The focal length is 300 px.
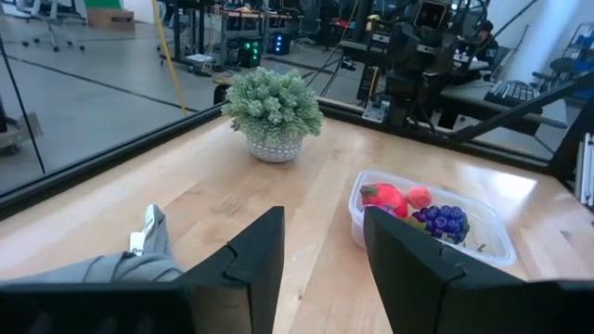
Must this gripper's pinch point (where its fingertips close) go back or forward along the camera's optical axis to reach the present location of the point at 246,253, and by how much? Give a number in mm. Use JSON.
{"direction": "back", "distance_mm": 40}

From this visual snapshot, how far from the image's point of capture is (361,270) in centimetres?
31.6

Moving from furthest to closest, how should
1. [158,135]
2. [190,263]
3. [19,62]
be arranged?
[19,62] → [158,135] → [190,263]

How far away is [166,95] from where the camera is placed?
9.743 ft

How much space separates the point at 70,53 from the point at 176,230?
4.662 m

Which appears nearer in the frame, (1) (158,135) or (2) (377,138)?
(1) (158,135)

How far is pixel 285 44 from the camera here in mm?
4285

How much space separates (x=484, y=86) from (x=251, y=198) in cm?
121.9

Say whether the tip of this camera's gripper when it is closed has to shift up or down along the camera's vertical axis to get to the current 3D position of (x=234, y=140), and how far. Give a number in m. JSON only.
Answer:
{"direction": "up", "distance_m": 0.073}

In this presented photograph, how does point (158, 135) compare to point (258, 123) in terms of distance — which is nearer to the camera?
point (258, 123)

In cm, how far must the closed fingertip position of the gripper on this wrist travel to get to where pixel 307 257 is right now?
22.3

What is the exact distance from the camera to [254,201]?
393mm

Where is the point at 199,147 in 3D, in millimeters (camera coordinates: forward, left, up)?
(501, 167, 38)

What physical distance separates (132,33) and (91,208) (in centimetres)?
643.6

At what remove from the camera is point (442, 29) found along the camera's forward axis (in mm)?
524

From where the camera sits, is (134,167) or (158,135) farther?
(158,135)

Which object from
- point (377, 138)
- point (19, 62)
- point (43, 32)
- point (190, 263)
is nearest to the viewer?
point (190, 263)

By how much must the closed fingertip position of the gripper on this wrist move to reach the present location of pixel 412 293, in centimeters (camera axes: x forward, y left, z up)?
(-4.0, -1.6, -1.0)

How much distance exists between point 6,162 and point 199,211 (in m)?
1.971

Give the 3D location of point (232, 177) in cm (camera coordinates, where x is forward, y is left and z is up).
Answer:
(43.5, 9.6, -1.1)

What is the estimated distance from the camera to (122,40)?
4884 mm

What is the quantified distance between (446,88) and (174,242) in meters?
1.102

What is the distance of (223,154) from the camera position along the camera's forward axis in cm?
49.3

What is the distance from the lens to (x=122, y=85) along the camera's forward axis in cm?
300.3

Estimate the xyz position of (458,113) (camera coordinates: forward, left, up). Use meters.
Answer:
(1.035, -0.550, 0.196)

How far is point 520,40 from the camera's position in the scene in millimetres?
3668

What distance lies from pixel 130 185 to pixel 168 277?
0.187 m
